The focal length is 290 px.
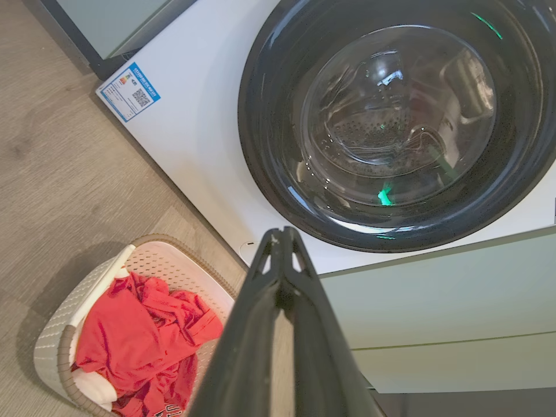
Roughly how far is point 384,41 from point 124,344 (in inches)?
22.36

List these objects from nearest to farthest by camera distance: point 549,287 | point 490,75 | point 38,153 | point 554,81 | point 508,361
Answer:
point 554,81, point 490,75, point 38,153, point 549,287, point 508,361

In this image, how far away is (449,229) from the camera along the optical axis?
49.4cm

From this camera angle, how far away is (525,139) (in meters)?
0.377

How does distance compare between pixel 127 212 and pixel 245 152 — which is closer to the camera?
pixel 245 152

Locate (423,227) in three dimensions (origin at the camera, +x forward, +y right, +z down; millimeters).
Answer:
(512, 267, 36)

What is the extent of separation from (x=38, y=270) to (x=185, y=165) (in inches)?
11.61

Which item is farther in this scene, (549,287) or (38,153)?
(549,287)

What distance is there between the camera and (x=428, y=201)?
0.497m

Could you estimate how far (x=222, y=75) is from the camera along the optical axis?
44.3 centimetres

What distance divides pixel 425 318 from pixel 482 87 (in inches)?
25.25

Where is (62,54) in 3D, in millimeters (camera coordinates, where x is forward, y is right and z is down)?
(522, -405, -290)

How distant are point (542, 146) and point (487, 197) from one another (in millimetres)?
106

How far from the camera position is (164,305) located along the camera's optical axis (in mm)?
478

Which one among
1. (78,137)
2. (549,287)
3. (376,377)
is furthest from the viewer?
(376,377)

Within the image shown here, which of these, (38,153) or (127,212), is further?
(127,212)

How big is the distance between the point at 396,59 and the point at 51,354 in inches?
22.09

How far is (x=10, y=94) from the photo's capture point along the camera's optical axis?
436 millimetres

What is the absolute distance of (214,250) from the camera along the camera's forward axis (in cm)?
72.0

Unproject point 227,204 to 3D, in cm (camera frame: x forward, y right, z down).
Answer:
(63.1, -11.1, -1.0)

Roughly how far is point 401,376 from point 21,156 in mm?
1306

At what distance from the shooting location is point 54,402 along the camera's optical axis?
0.385 meters

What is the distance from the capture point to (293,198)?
52.9 centimetres
